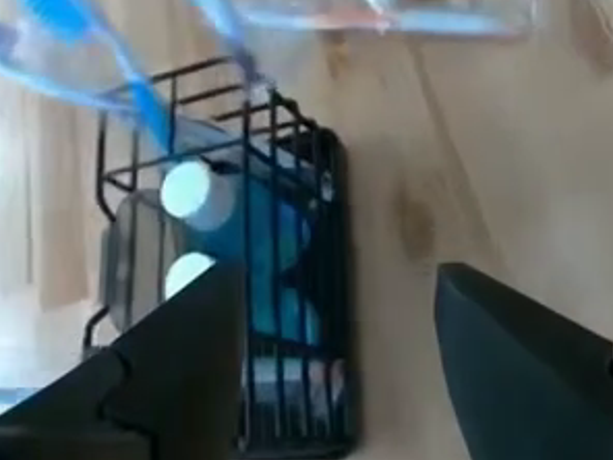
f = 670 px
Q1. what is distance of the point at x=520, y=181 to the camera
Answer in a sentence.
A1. From the viewpoint of this photo, the point at x=520, y=181 is 30.2 centimeters away.

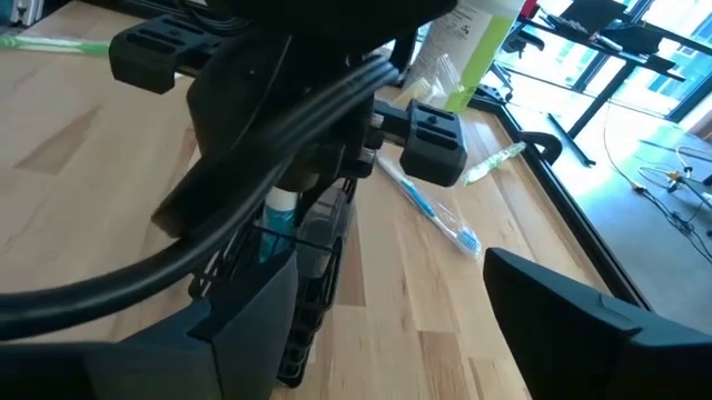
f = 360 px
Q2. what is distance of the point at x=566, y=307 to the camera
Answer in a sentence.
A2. From the viewpoint of this photo, the point at x=566, y=307 is 7.0 centimeters away.

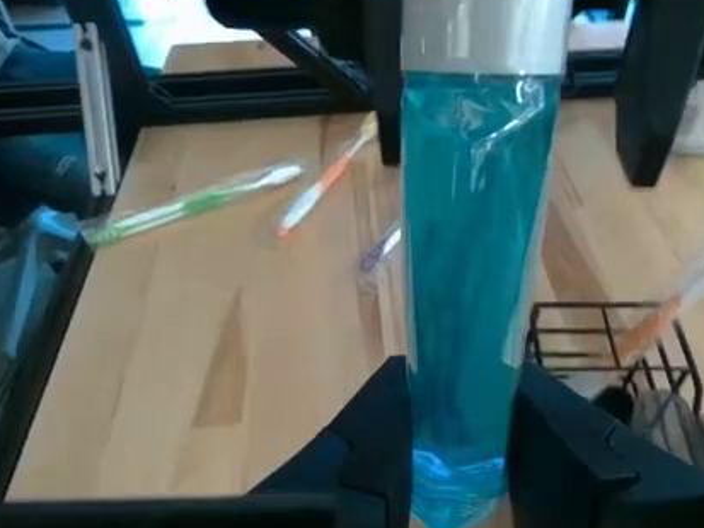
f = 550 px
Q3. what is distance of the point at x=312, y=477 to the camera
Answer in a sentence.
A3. From the viewpoint of this photo, the point at x=312, y=477 is 6.1 centimeters away.

